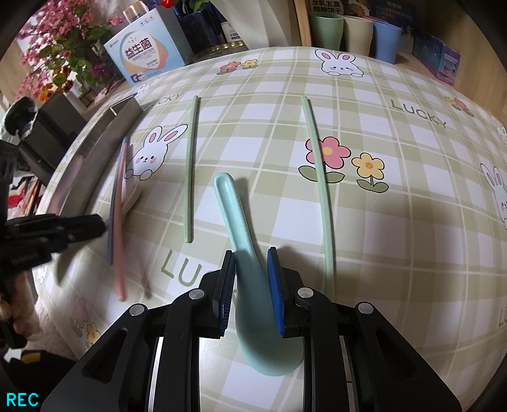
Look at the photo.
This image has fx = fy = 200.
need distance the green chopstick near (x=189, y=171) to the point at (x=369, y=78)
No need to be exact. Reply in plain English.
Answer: It comes to 11 in.
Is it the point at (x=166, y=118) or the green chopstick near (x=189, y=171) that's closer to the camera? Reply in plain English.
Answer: I'd say the green chopstick near (x=189, y=171).
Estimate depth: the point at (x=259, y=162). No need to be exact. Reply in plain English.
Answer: Somewhere near 7 in.
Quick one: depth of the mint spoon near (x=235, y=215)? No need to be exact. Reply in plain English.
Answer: Its depth is about 6 in.
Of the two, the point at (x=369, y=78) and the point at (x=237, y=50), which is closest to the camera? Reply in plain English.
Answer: The point at (x=369, y=78) is nearer the lens.
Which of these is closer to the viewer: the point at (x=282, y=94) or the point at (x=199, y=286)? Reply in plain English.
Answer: It's the point at (x=199, y=286).
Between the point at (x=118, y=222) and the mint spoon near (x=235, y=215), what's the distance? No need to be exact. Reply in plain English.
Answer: It comes to 5 in.
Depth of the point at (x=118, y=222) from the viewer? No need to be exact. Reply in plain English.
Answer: Around 7 in.
